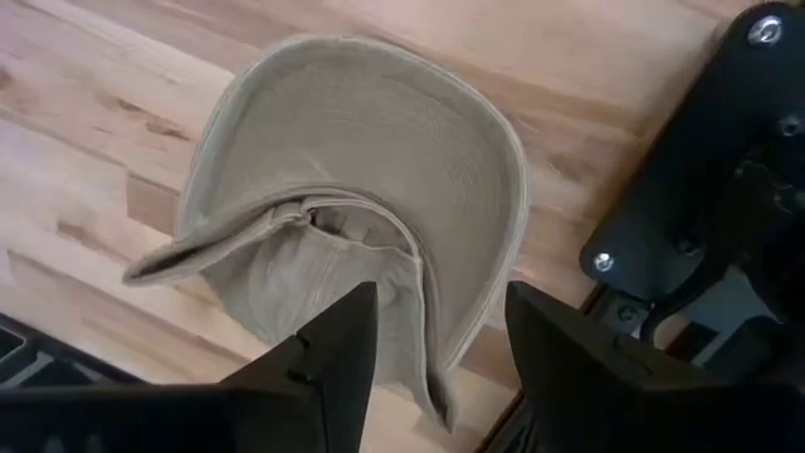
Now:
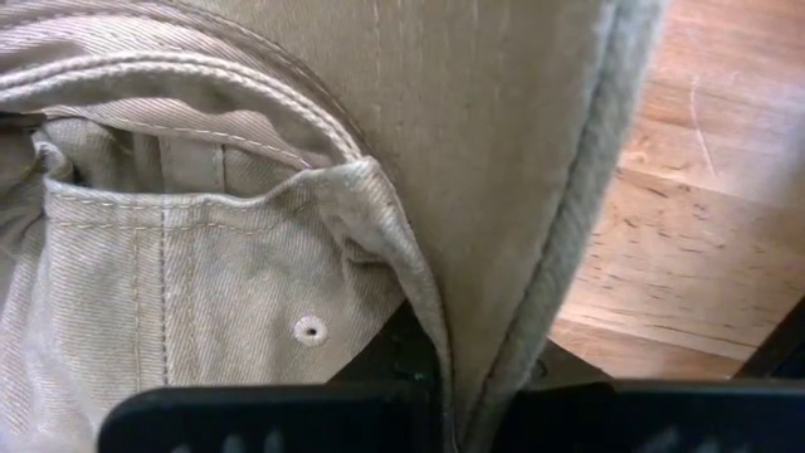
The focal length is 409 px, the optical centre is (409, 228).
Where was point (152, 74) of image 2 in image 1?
[328, 193]
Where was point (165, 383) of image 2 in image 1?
[305, 303]
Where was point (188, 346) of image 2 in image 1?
[317, 290]
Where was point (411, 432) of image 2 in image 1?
on the gripper
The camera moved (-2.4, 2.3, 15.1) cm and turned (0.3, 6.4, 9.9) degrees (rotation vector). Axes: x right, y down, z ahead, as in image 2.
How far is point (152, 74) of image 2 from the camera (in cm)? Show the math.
In image 1: (328, 193)
Lens distortion: small
Without the rotation = (328, 193) rotated by (-0.3, -6.4, -9.9) degrees = (275, 213)
Shift in y = 213 - 74 = 139 px
Pixels from centre = 213 - 228 = -15 px
Depth = (focal length * move down - pixels from centre * move ahead) / shift = (409 * 2.3 - (-15) * 15.1) / 139 = (940.7 - (-226.5)) / 139 = 1167.2 / 139 = 8.4 cm
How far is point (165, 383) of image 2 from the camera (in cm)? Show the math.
In image 1: (305, 303)
Lens distortion: small
Without the rotation = (305, 303) rotated by (-0.3, -6.4, -9.9) degrees = (270, 329)
Shift in x = 270 - 165 = 105 px
Pixels from centre = 270 - 409 = -139 px
Depth = (focal length * move right - pixels from centre * move ahead) / shift = (409 * (-2.4) - (-139) * 15.1) / 105 = (-981.6 - (-2098.9)) / 105 = 1117.3 / 105 = 10.6 cm
